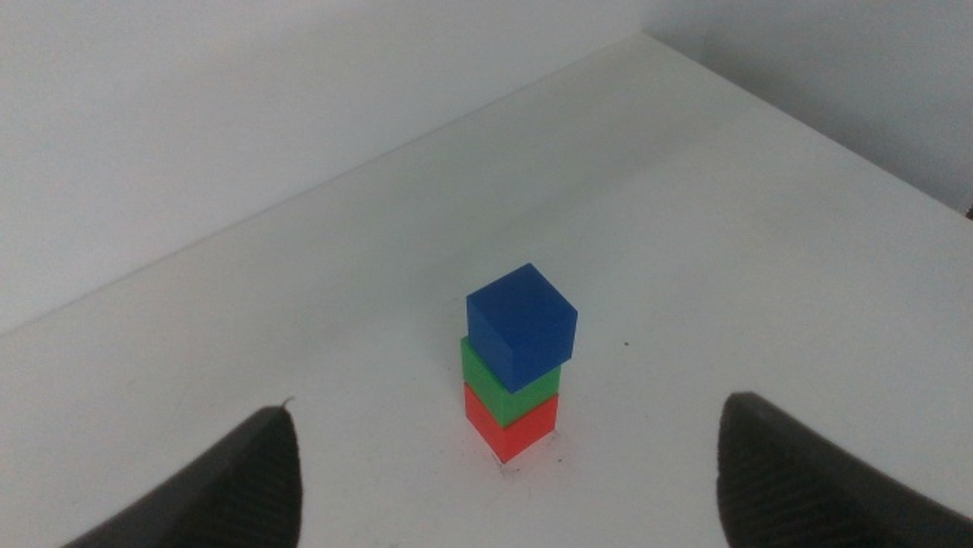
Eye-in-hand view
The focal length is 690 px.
- As seen in the frame, should the green cube seen at (508, 405) be carried up or down to reach the blue cube seen at (522, 318)?
= up
- Looking at the gripper camera image, is the blue cube seen at (522, 318) wider than 5 cm? True or false?
= true
